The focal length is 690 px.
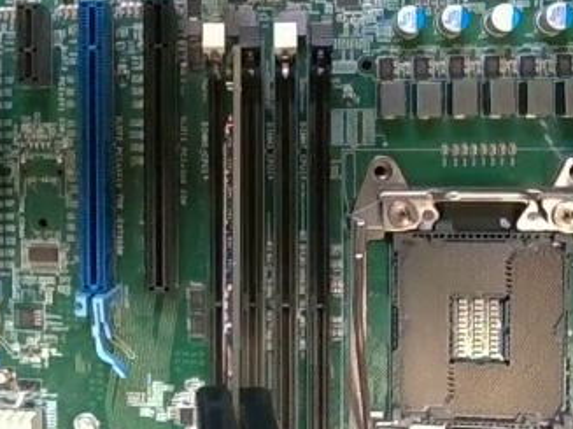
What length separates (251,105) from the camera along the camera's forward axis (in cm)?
21.1

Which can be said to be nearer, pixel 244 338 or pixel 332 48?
pixel 332 48

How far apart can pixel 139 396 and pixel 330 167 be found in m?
0.095

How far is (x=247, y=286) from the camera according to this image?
0.714 ft

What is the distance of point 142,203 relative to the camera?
21.7 cm

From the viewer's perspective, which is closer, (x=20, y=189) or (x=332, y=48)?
(x=332, y=48)

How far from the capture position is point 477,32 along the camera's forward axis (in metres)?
0.213

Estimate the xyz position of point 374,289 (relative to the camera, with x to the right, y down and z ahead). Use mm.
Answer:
(26, 23, 220)

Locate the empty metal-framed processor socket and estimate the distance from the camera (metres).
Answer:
[481, 314], 0.221 metres

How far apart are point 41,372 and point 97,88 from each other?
9.5 centimetres

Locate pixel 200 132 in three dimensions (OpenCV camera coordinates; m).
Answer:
(-0.027, -0.026, 0.214)

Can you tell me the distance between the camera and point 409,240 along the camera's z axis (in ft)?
0.714

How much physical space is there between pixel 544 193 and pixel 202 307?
0.108 metres

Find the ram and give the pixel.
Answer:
[233,226]

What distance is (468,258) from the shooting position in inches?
8.63

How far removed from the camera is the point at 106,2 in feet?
0.670

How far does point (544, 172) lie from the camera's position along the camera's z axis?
0.716 ft

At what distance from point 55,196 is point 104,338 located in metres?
0.048
